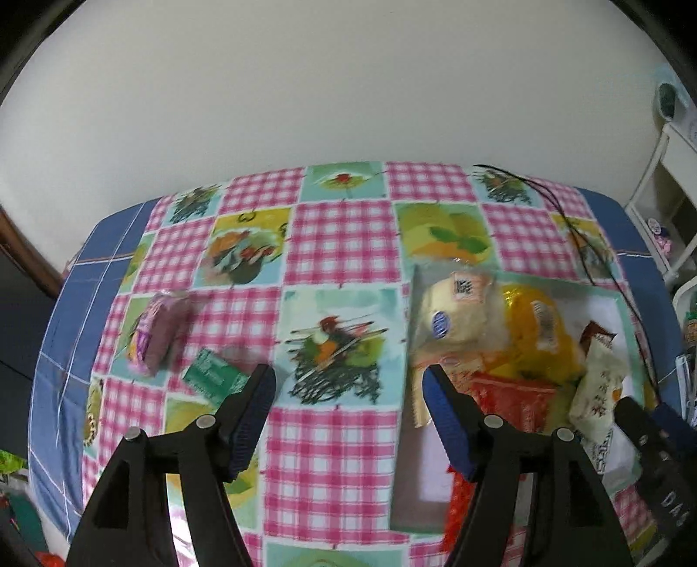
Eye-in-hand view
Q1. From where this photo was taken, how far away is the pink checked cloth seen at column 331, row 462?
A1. 19.2 centimetres.

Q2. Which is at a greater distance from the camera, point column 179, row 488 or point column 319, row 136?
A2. Point column 319, row 136.

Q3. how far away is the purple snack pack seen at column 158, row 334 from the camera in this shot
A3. 23.2 centimetres.

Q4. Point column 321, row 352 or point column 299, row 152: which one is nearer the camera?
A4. Point column 321, row 352.

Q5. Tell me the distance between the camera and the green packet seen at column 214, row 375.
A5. 21.0 centimetres.

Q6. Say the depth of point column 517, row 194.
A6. 32.3 centimetres.

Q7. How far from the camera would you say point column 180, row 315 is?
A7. 26.2 centimetres.

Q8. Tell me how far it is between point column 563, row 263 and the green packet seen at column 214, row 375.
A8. 41.6 centimetres.

